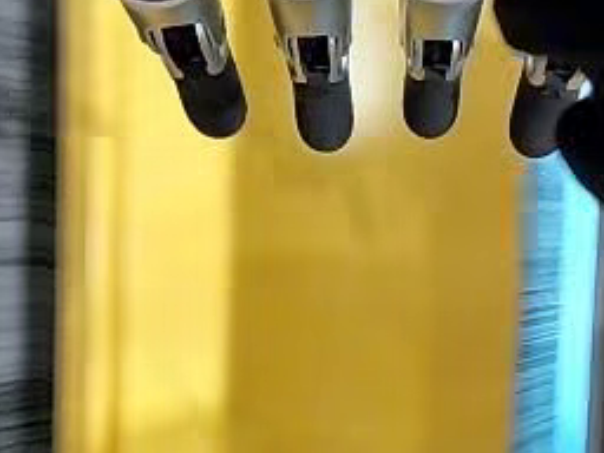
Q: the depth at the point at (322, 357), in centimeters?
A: 56.7 centimeters
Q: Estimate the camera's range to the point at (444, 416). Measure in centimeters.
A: 68.3 centimeters
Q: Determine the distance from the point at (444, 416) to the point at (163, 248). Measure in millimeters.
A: 347 millimeters
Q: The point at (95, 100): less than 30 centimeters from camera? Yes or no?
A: No
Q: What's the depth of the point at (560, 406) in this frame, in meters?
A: 1.037 meters
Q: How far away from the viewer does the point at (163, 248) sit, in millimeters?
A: 475 millimeters
